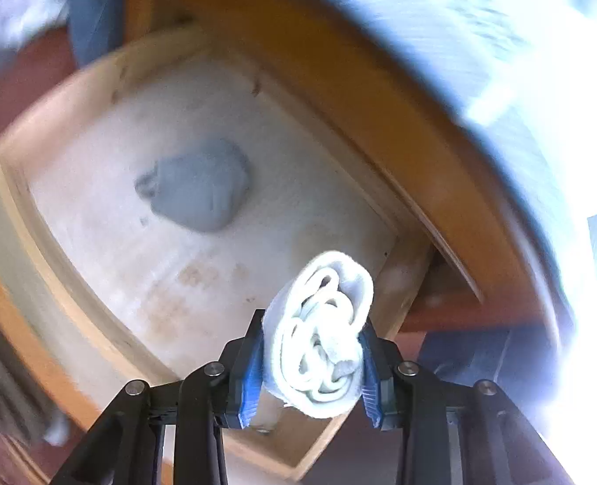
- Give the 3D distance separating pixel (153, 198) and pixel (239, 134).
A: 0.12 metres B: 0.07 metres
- A
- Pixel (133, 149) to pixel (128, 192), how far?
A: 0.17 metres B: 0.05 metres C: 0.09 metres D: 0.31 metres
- B
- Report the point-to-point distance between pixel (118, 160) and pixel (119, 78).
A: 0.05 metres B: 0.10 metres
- B
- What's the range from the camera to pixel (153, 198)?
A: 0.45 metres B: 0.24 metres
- B
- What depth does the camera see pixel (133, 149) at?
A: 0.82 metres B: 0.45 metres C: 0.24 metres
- C
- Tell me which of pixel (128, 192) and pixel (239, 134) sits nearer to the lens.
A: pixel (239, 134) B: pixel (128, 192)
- B
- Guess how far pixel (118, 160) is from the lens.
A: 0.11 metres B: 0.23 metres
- B
